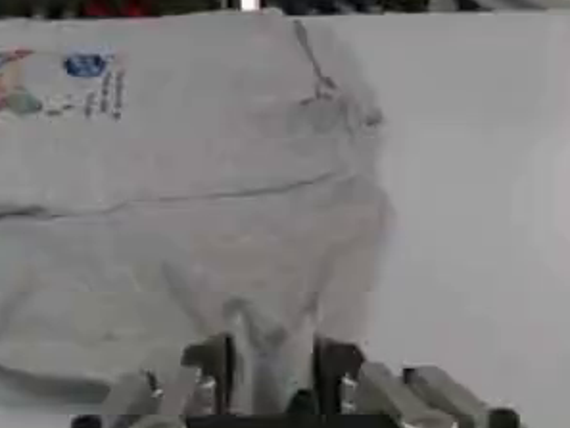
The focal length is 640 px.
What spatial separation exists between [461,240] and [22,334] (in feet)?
0.650

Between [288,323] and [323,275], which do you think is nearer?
[288,323]

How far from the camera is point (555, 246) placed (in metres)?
0.304

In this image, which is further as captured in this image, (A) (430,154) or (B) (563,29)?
(B) (563,29)

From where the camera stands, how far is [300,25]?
1.884 ft

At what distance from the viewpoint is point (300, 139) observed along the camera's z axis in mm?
383

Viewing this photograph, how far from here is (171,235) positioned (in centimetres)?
29.1

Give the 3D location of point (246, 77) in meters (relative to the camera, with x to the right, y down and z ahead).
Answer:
(-0.030, -0.102, 0.481)

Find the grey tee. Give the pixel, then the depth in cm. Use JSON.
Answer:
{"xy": [118, 150], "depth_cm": 37.2}

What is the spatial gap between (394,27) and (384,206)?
349mm

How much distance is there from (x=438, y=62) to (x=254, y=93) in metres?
0.177

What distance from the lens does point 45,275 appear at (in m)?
0.259

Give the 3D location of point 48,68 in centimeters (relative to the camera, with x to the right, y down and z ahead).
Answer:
(-18.9, -11.6, 50.0)

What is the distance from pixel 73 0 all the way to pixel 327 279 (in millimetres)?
1437

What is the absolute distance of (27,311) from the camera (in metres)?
0.240

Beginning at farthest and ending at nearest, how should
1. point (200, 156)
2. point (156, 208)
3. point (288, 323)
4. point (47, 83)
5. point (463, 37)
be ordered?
point (463, 37), point (47, 83), point (200, 156), point (156, 208), point (288, 323)

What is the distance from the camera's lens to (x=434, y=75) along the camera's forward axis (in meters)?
0.508

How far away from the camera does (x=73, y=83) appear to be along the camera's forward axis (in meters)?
0.472
